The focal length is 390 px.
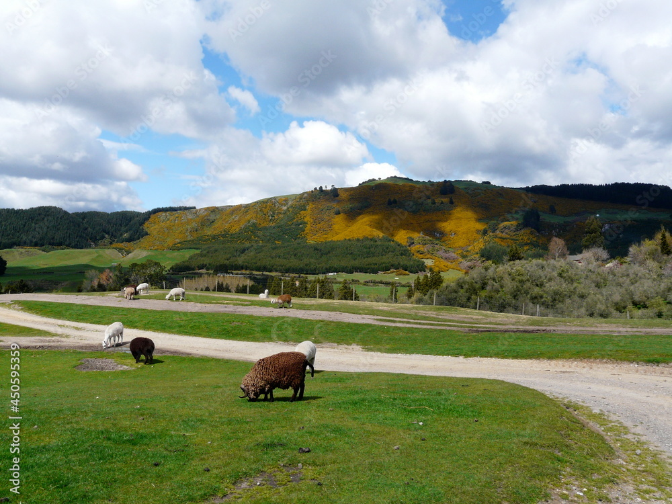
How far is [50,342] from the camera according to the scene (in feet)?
92.3

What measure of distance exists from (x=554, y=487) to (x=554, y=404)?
7485mm

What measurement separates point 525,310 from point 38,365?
53826 millimetres

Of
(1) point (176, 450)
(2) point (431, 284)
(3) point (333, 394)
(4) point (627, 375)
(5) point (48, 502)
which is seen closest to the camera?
(5) point (48, 502)

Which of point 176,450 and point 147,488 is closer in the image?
point 147,488

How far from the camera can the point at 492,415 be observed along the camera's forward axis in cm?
1186

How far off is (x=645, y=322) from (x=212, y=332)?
43.9 metres

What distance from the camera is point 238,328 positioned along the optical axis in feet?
112

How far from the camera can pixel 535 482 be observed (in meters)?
7.67

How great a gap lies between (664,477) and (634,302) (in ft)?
179

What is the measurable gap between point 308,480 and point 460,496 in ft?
8.71

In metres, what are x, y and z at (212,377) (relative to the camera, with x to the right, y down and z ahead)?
(-6.10, 6.20, 19.38)

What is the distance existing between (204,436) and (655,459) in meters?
11.2

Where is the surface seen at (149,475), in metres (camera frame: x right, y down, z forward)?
(-3.13, 3.75, 6.57)

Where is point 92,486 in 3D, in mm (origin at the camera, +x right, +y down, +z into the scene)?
(-3712, 3579, 5969)

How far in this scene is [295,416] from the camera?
1064 cm

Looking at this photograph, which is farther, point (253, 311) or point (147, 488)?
point (253, 311)

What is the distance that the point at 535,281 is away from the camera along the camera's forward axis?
61.4 metres

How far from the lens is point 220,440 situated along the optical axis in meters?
8.45

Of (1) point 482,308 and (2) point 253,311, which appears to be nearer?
(2) point 253,311

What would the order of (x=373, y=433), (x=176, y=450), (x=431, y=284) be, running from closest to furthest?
(x=176, y=450)
(x=373, y=433)
(x=431, y=284)

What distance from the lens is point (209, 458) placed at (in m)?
7.51

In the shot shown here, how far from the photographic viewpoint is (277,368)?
491 inches
